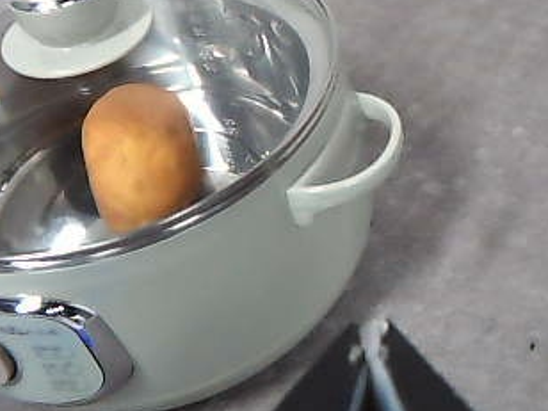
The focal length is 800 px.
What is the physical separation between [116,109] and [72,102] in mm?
59

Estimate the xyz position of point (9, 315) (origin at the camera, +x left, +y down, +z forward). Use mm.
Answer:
(107, 45, 348)

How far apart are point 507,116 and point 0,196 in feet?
1.053

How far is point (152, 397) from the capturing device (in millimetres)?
391

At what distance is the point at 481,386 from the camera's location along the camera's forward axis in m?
0.399

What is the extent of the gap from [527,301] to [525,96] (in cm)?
17.4

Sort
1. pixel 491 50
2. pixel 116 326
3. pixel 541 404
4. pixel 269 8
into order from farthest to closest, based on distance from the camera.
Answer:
1. pixel 491 50
2. pixel 269 8
3. pixel 541 404
4. pixel 116 326

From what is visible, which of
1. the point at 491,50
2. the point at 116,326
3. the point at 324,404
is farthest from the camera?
the point at 491,50

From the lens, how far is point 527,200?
1.566 feet

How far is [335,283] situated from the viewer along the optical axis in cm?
41.4

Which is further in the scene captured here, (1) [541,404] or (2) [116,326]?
(1) [541,404]

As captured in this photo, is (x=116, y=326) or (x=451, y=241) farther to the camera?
(x=451, y=241)

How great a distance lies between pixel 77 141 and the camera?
490 millimetres

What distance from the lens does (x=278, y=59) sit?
0.450 metres

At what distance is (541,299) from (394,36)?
0.894ft

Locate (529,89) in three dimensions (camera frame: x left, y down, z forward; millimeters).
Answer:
(-178, -81, 545)

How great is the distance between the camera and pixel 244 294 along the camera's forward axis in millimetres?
368

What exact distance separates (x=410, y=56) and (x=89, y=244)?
1.125 ft

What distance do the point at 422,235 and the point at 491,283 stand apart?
5.4cm

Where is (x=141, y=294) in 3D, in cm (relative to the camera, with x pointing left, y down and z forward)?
(5.5, 3.7, 34.6)

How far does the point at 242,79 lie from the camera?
48.1 centimetres

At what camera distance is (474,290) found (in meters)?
0.440
